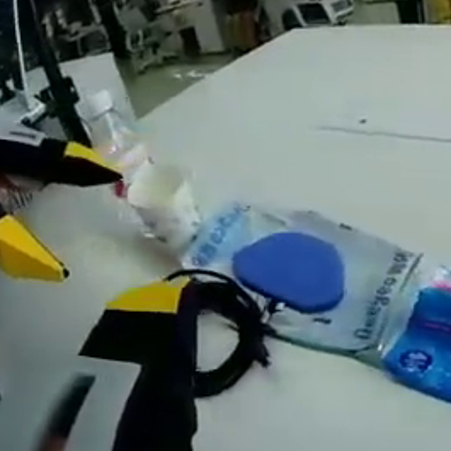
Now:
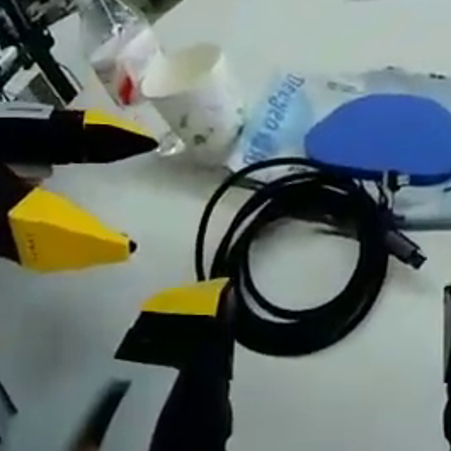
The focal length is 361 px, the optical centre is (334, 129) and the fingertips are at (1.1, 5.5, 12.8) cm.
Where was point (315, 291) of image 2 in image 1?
[207, 361]
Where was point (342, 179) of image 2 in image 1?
[244, 294]
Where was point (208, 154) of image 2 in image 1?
[167, 248]
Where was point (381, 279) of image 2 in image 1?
[244, 366]
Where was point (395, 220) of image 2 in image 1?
[268, 331]
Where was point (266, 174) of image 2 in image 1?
[199, 277]
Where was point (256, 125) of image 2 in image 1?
[205, 236]
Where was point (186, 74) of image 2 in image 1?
[160, 190]
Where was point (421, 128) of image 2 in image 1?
[314, 268]
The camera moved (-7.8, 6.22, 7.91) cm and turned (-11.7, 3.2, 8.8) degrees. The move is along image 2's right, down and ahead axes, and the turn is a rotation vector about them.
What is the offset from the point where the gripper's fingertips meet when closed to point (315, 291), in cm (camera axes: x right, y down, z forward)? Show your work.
Same point in image 1: (207, 361)
Lens distortion: too large to triangulate
Estimated depth ≈ 18.2 cm
Right of the camera ≈ -1.0 cm
Down from the camera ≈ 8.8 cm
Offset = (right, down, depth) − fingertips = (-1.0, 8.8, 18.2) − (1.1, 5.5, 12.8) = (-2.1, 3.3, 5.4) cm
Between the fingers? no
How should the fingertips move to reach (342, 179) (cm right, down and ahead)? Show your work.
Same point in image 1: (244, 294)
Lens distortion: too large to triangulate
Estimated depth ≈ 21.3 cm
Right of the camera = (x − centre x) × depth / focal length = (342 − 334) × 21.3 / 361 = 0.5 cm
Down from the camera = (y − centre y) × depth / focal length = (179 − 129) × 21.3 / 361 = 3.0 cm
Offset = (right, down, depth) − fingertips = (0.5, 3.0, 21.3) − (1.1, 5.5, 12.8) = (-0.6, -2.5, 8.5) cm
Between the fingers? no
